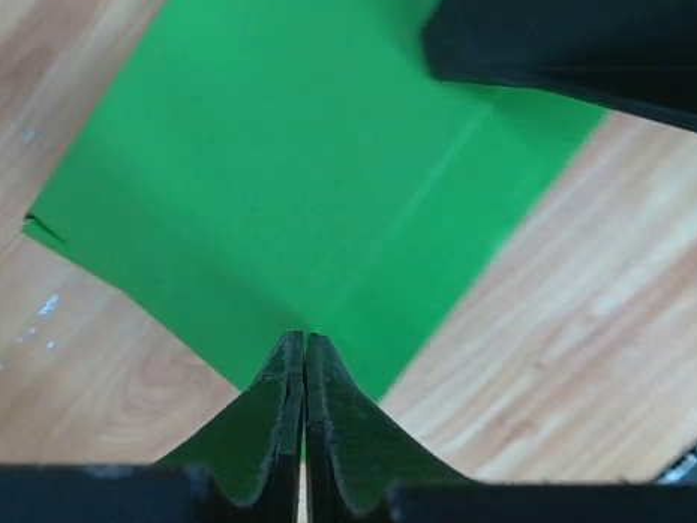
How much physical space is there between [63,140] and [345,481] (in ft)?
0.519

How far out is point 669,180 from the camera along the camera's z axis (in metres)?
0.227

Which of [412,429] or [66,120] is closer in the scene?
[66,120]

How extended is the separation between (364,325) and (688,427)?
171 mm

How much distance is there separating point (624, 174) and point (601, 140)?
0.048 feet

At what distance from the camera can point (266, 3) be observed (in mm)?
158

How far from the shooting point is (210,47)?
0.525 ft

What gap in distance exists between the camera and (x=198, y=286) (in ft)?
0.523

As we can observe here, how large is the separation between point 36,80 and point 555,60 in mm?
143

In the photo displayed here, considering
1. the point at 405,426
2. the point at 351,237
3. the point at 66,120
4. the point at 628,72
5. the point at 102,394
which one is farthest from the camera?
the point at 405,426

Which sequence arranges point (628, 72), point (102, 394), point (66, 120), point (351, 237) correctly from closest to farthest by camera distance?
1. point (628, 72)
2. point (351, 237)
3. point (66, 120)
4. point (102, 394)

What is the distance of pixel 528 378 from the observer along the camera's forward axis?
0.784ft

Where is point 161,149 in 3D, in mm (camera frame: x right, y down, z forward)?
(-47, -28, 161)

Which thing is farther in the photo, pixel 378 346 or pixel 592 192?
pixel 592 192

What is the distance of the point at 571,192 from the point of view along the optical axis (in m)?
0.222

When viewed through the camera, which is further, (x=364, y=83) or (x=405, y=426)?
(x=405, y=426)

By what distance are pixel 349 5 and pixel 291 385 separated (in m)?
0.094

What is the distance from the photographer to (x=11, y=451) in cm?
21.3

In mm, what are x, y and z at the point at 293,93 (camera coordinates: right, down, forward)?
(-14, -40, 156)

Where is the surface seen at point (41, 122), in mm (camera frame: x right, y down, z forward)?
(-91, -41, 187)

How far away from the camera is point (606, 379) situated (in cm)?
24.5

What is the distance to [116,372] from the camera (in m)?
0.211

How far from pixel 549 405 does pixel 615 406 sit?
2.6 centimetres
